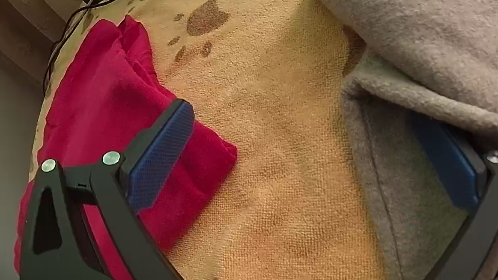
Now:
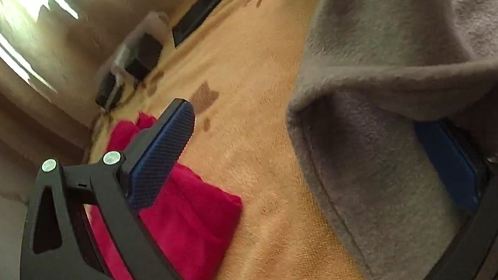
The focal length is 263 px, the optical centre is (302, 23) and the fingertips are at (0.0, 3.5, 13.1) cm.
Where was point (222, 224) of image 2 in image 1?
[208, 175]
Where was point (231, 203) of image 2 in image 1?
[226, 153]
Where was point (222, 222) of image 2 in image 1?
[209, 172]
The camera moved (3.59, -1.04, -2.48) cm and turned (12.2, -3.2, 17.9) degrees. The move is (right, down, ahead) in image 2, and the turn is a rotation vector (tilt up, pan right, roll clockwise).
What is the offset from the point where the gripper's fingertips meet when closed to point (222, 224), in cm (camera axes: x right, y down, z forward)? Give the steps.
In image 1: (208, 175)
Lens distortion: too large to triangulate
Depth by eye ≈ 11.7 cm
Right of the camera ≈ -4.8 cm
Down from the camera ≈ 11.9 cm
From the fingertips = (right, down, depth) − fingertips = (-4.8, 11.9, 11.7) − (0.0, 3.5, 13.1) = (-4.8, 8.4, -1.4) cm
Is that point where the fingertips would close? no
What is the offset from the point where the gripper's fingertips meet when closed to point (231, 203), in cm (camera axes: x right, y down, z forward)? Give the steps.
In image 1: (226, 153)
Lens distortion: too large to triangulate
Depth by eye ≈ 12.5 cm
Right of the camera ≈ -4.2 cm
Down from the camera ≈ 10.6 cm
From the fingertips = (right, down, depth) − fingertips = (-4.2, 10.6, 12.5) − (0.0, 3.5, 13.1) = (-4.2, 7.1, -0.6) cm
Is that point where the fingertips would close? no
